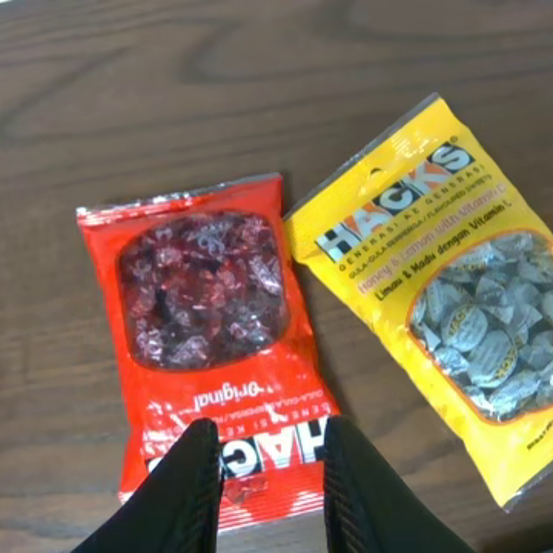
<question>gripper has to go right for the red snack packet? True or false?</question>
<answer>False</answer>
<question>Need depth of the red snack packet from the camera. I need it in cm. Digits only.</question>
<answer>24</answer>
